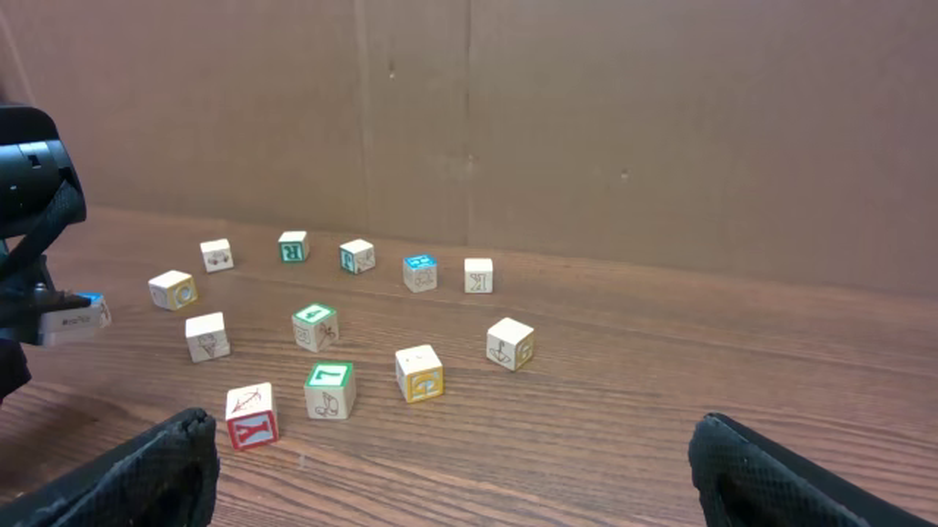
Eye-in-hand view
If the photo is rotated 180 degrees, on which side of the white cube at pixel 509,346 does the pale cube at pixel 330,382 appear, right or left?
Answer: Right
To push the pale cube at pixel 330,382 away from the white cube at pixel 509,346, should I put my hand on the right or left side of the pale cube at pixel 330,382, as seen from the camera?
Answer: Right
